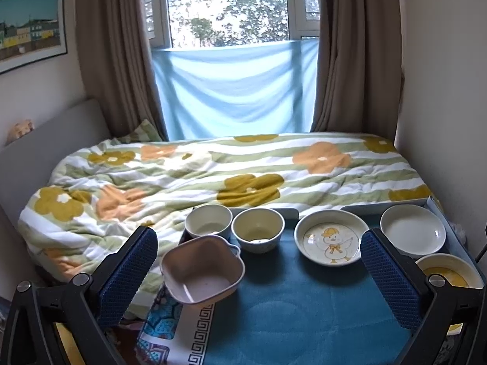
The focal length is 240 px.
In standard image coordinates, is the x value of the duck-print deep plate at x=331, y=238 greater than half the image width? Yes.
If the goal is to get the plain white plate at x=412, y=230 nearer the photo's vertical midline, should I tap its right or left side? Right.
